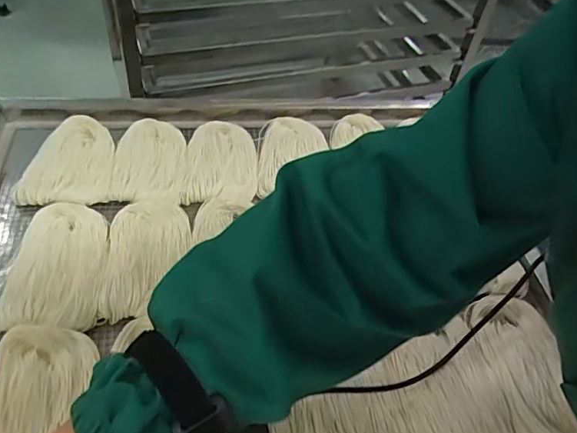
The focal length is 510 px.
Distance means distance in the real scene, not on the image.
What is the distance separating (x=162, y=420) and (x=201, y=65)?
0.958 metres

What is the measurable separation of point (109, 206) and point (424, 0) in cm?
105.3

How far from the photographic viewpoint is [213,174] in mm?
577

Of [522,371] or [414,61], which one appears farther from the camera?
[414,61]

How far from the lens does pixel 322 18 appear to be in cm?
132.4

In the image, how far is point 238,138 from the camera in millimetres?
631

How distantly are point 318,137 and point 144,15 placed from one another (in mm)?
563

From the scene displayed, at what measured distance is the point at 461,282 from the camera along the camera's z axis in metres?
0.313

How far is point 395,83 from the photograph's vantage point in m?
1.372

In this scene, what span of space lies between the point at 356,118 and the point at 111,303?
0.402m

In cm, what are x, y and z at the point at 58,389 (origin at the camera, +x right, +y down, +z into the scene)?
(-18.0, 13.5, 39.5)

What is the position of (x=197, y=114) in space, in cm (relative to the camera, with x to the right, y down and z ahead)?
(-11.8, -13.2, 65.9)

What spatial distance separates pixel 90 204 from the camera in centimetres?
53.2

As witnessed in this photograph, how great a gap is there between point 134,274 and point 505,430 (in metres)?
0.348

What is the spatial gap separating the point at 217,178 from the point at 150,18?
596 millimetres

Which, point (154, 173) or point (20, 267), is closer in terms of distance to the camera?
point (20, 267)

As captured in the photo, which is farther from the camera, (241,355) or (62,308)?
(62,308)

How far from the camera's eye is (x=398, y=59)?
134.1cm

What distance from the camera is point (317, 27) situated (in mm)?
1336

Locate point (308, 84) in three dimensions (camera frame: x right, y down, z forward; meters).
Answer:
(0.051, -0.336, 1.295)

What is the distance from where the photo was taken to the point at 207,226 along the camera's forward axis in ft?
1.730

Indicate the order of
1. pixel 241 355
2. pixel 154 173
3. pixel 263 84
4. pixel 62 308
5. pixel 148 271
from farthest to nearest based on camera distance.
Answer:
pixel 263 84 → pixel 154 173 → pixel 148 271 → pixel 62 308 → pixel 241 355

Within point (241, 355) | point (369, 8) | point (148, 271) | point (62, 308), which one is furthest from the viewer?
point (369, 8)
